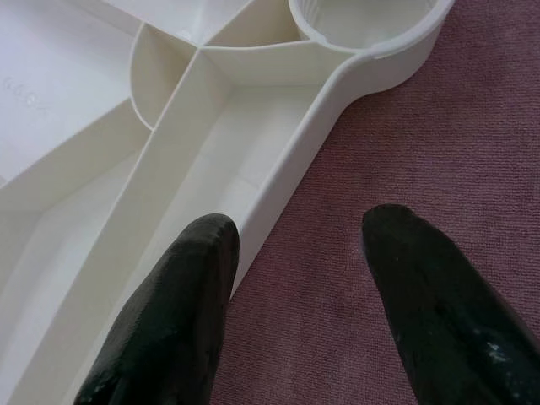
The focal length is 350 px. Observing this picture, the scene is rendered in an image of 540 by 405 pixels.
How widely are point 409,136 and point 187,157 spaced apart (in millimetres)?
109

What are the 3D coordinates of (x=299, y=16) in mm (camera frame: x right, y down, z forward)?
(10, -77, 138)

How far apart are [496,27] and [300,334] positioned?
161 mm

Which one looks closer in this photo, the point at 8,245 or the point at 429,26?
the point at 429,26

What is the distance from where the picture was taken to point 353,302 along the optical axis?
14.9 cm

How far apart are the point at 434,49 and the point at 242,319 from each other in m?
0.155

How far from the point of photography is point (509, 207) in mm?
140

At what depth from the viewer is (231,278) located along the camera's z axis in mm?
89

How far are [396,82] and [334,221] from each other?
6.6 centimetres

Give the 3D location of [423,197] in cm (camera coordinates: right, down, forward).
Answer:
(6.6, -0.3, 15.0)

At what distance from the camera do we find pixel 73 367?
166 mm

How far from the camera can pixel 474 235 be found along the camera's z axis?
14.2 centimetres

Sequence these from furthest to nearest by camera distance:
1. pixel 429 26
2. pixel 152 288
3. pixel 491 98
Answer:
pixel 491 98 → pixel 429 26 → pixel 152 288

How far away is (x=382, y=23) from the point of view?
15.0 cm

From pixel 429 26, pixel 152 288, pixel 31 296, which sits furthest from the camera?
pixel 31 296

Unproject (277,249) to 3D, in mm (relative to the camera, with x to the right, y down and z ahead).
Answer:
(1, 22, 165)

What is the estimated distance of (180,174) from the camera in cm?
17.6

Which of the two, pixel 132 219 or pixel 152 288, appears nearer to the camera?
pixel 152 288

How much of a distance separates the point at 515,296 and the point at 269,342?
4.07 inches

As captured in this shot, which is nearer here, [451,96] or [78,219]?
[451,96]

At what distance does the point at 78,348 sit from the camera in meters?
0.167

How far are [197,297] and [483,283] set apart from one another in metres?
0.053

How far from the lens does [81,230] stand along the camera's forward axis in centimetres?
20.8
